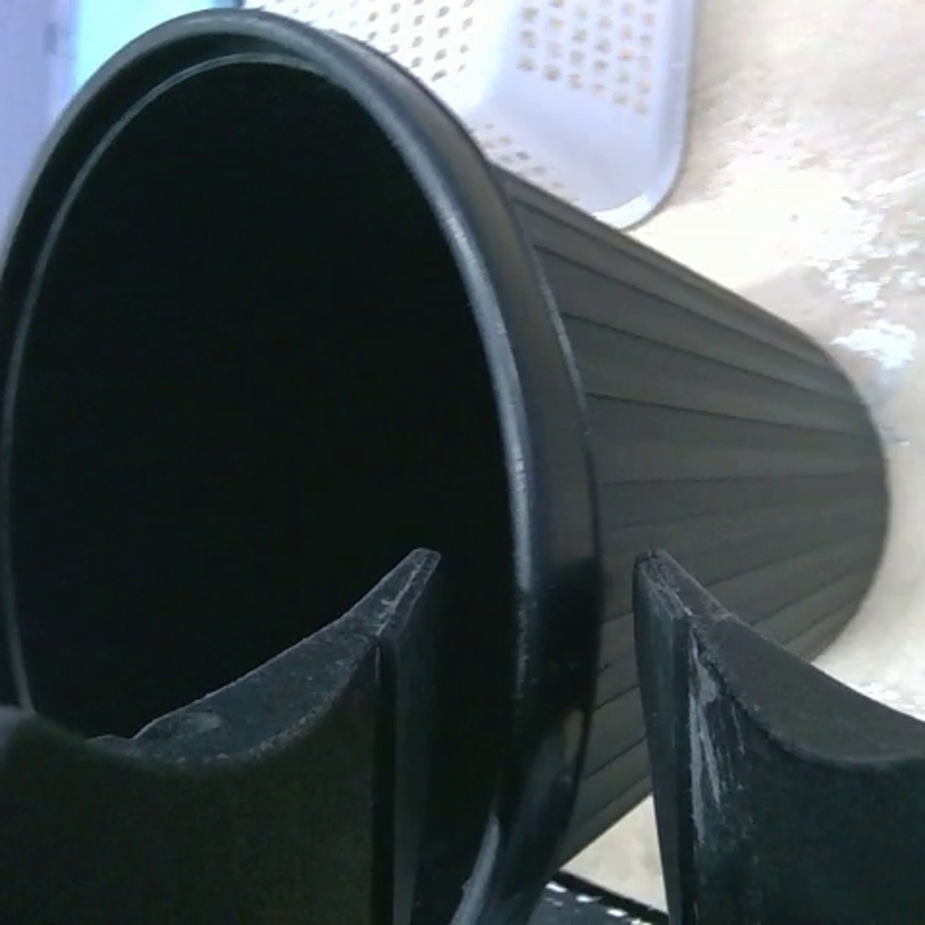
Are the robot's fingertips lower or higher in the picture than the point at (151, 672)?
higher
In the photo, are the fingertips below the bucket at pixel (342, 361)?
yes
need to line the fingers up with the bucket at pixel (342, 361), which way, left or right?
left
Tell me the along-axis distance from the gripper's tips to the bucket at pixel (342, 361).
approx. 12.2 cm
